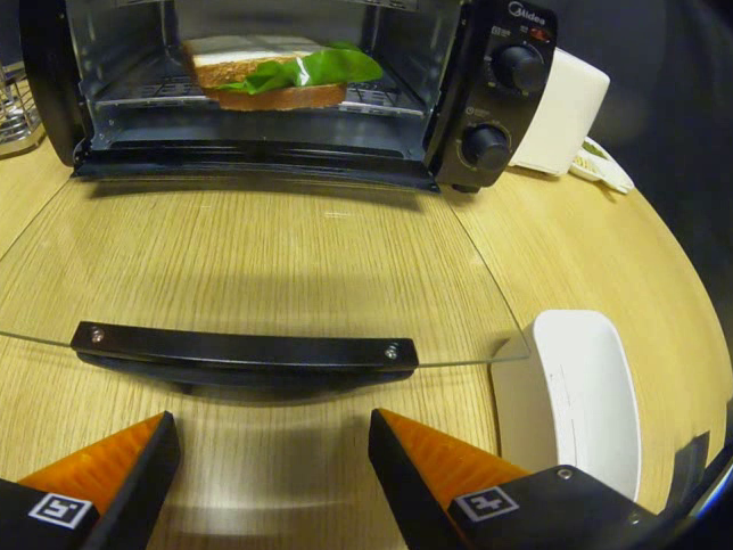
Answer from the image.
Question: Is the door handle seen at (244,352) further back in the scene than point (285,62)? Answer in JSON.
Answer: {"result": false}

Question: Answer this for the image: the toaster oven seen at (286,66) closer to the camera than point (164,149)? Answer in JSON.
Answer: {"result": true}

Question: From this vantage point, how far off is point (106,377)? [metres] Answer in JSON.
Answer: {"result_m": 0.133}

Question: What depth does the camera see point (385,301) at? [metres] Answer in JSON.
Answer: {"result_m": 0.207}

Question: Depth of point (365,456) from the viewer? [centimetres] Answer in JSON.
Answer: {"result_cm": 14.7}

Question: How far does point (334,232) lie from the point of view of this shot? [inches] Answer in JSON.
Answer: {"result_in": 9.2}

